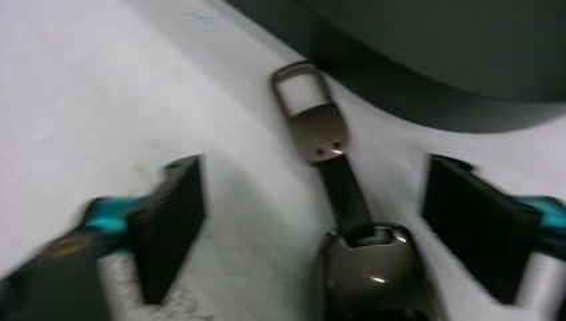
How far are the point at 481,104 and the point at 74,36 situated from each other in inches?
6.44

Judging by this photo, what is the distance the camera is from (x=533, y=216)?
57 mm

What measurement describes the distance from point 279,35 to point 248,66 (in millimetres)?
18

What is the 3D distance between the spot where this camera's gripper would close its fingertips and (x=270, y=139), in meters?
0.020

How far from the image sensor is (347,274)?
0.083 metres

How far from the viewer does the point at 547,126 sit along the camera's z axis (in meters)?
0.110

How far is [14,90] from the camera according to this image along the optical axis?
0.124m

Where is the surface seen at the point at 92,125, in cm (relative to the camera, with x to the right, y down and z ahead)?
(-7.8, -1.4, 11.8)

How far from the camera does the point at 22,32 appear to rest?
0.428 feet

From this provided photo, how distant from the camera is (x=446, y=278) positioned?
0.325 ft

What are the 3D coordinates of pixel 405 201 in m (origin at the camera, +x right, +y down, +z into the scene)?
(0.045, 0.015, 0.106)

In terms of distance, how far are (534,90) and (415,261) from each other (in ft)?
0.283

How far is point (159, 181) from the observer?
0.112m

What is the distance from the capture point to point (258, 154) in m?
0.112

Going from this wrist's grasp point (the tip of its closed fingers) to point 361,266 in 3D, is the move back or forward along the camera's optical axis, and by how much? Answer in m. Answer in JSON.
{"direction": "back", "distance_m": 0.030}

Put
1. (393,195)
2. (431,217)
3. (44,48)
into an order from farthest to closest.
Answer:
(44,48)
(393,195)
(431,217)

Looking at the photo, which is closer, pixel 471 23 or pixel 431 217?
pixel 431 217

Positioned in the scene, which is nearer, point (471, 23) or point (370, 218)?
point (370, 218)

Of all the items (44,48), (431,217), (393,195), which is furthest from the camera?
(44,48)

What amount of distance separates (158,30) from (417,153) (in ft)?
0.396

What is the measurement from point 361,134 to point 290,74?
36mm

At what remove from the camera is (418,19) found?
12.0 centimetres

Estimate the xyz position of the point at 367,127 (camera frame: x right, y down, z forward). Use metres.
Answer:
(0.033, -0.013, 0.113)

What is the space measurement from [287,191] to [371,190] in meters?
0.031

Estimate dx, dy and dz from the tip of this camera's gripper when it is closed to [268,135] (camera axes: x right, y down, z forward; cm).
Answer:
(-1.4, -1.6, 0.1)

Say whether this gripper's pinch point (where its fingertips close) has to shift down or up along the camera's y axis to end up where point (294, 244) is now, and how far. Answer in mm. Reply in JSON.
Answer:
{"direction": "down", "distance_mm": 23}
